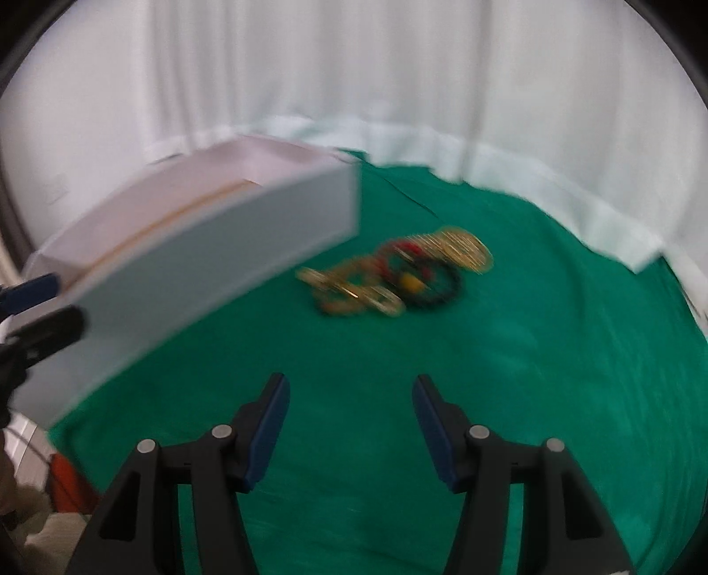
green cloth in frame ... yes
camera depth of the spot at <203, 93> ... 22 in
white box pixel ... <213, 248>
